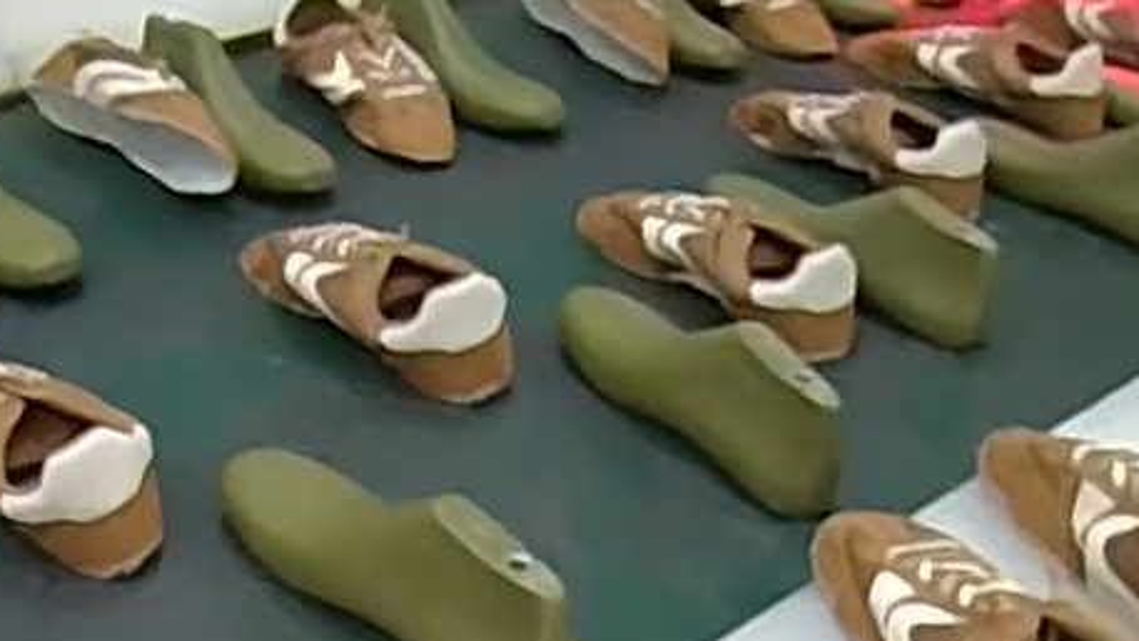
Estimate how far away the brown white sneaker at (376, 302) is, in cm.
113.0
